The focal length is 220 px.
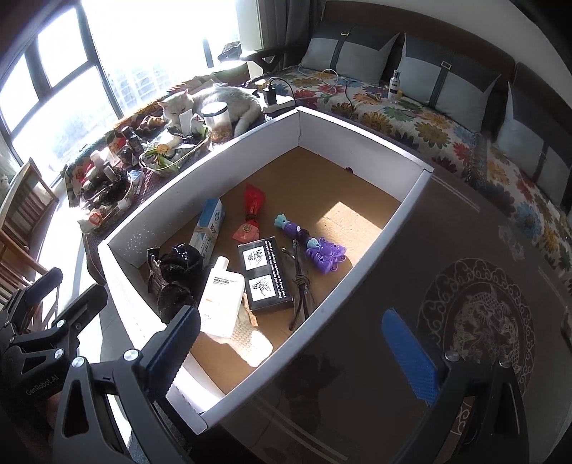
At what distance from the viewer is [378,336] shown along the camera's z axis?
0.28 meters

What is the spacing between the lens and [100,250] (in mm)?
255

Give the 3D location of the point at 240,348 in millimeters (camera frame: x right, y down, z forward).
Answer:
(-61, 130, 251)

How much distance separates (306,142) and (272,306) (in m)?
0.38

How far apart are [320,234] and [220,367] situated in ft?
0.85

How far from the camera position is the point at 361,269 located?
0.725 feet

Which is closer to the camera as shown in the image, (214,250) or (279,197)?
(214,250)

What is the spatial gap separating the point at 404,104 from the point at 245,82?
1.03 m

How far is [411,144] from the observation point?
27.16 inches

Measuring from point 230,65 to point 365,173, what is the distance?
1.38 m

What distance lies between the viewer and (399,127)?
27.13 inches

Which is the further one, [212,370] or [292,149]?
[292,149]

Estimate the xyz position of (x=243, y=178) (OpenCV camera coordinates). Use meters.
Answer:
(-0.096, -0.138, 0.435)

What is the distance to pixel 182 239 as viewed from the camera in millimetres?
374

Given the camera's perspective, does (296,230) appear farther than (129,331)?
Yes

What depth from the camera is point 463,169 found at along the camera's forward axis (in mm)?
588

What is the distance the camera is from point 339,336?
28.0 centimetres

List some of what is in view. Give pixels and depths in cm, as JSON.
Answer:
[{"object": "white box", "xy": [371, 228], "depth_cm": 36.3}, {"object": "purple toy", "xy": [321, 251], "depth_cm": 32.3}, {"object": "black box", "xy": [264, 275], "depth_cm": 29.3}, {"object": "white bottle", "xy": [222, 299], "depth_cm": 26.0}, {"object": "dark tabletop", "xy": [410, 285], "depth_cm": 30.8}]
